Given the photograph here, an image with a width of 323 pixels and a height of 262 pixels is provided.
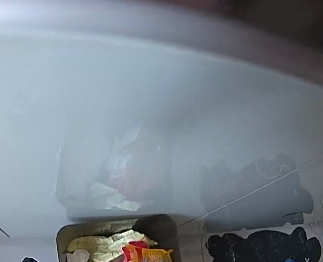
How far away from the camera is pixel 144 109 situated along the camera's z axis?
0.561 feet

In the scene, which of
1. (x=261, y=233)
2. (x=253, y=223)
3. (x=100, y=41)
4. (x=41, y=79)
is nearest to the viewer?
(x=100, y=41)

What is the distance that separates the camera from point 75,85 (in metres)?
0.143

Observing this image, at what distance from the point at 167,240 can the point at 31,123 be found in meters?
0.375

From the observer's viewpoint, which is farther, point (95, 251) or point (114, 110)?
point (95, 251)

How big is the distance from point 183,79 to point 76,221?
0.407 metres

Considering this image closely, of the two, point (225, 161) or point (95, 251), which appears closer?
point (225, 161)

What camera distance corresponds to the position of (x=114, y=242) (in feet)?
1.595

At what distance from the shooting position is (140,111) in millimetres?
173

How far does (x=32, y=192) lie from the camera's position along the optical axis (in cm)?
31.0

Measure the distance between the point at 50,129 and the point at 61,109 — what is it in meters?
0.028

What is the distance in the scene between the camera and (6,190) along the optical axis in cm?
29.2

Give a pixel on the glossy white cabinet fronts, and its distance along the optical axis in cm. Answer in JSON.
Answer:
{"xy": [20, 108], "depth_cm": 15.5}

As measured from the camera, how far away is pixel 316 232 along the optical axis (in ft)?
3.381

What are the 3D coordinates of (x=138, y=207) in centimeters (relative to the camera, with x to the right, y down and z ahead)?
(-3.3, 11.0, 41.1)

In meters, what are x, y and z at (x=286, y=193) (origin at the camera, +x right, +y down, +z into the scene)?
(0.210, 0.100, 0.451)

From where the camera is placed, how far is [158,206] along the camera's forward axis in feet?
1.362

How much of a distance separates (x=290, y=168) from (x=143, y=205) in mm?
206
